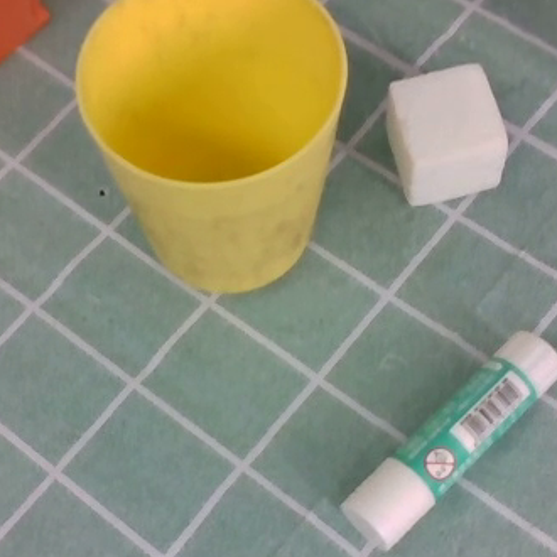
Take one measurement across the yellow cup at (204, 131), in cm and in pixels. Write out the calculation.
Actual size ~ 8.3 cm
Endpoints: (114, 179), (345, 59)
Size in the image = sqrt((345 - 114)**2 + (179 - 59)**2) = 260 px
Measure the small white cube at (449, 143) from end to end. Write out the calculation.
Actual size ~ 4.9 cm
Endpoints: (431, 74), (463, 194)
Size in the image = sqrt((463 - 431)**2 + (194 - 74)**2) = 124 px
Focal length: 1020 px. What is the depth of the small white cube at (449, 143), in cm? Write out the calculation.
Depth = focal length * actual size / size in the image = 1020 * 4.9 / 124 = 40.3 cm
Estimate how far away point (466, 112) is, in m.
0.393
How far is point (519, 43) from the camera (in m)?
0.443
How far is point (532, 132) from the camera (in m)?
0.425
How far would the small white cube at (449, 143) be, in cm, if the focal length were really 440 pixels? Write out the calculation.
Depth = focal length * actual size / size in the image = 440 * 4.9 / 124 = 17.4 cm
